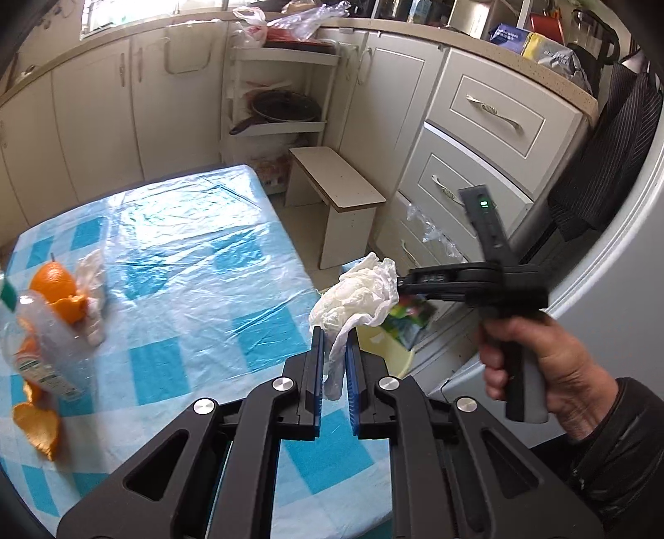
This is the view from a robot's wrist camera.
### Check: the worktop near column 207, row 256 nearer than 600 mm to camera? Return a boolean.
True

